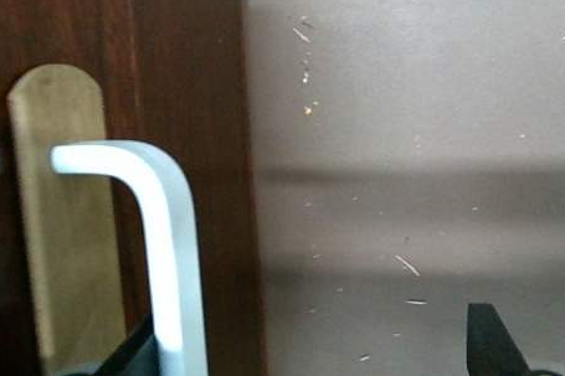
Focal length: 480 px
Should the jaws be shifted right to match up with the smooth white metal bar handle? (yes/no)
no
From the end effector's own viewpoint, up or down to point at the smooth white metal bar handle?
up
